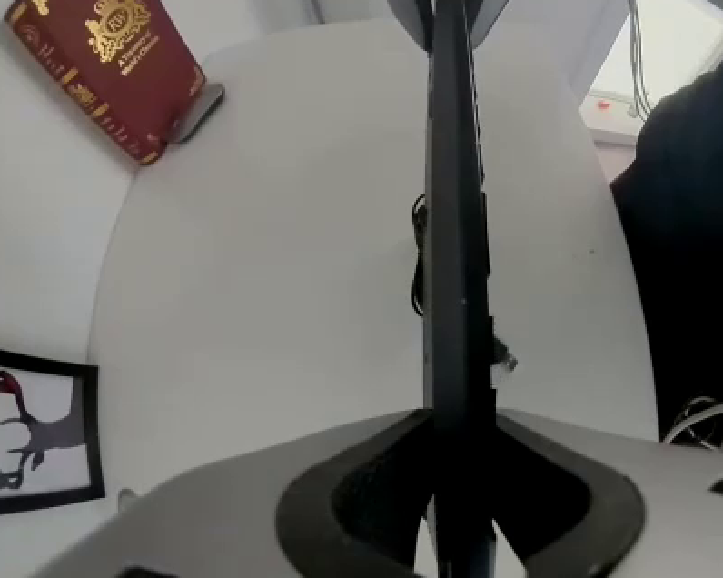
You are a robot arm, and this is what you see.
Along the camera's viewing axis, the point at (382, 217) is 242 mm out.
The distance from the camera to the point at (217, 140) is 330 mm.
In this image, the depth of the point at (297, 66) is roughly 351 mm.
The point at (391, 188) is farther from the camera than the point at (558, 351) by 74 mm.
